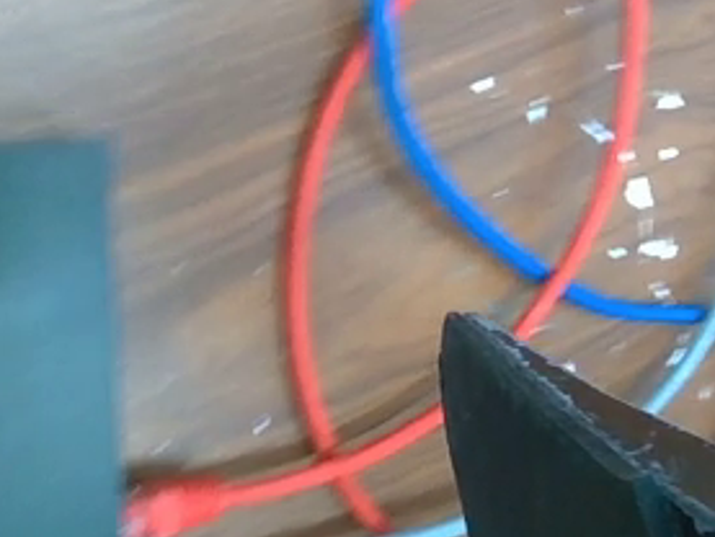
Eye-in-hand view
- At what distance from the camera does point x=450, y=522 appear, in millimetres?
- I'd say 340 millimetres.
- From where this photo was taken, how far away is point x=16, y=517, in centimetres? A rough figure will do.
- Roughly 23 centimetres from the viewpoint.
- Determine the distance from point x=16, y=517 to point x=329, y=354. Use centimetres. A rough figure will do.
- 11 centimetres or so.
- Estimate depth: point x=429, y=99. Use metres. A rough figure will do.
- 0.32 metres or so.
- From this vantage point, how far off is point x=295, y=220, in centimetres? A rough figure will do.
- Point x=295, y=220 sits about 29 centimetres away.
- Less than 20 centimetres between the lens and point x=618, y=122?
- no
